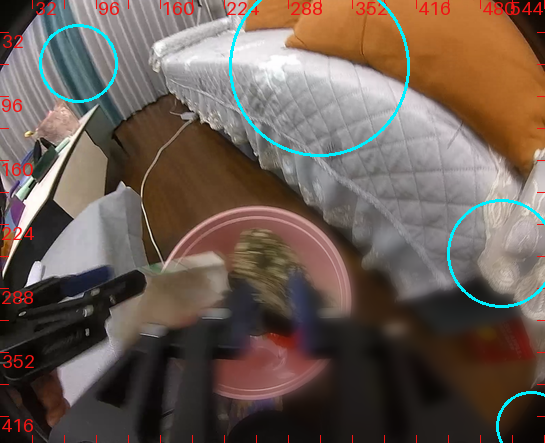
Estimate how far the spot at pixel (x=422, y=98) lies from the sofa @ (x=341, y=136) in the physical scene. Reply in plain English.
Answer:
12.4 centimetres
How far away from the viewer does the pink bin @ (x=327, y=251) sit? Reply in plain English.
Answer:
The pink bin @ (x=327, y=251) sits about 25.2 centimetres away.
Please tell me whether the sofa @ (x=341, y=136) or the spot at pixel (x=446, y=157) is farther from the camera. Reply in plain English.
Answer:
I think the sofa @ (x=341, y=136).
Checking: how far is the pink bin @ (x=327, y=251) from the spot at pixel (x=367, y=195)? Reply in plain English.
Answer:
Best guess: 10.7 centimetres.
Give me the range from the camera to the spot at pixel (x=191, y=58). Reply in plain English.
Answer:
The depth is 59.3 centimetres.
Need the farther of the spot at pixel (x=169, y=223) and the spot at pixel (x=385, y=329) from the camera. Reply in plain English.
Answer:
It would be the spot at pixel (x=169, y=223).
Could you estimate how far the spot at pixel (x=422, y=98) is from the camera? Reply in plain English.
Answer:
Maybe 15.6 centimetres.
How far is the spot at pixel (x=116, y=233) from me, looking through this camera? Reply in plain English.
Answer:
Close to 32.9 centimetres.
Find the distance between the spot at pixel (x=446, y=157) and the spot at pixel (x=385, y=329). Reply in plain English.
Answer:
The distance is about 17.9 centimetres.
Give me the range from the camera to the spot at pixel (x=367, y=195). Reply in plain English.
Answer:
Estimated at 28.0 centimetres.
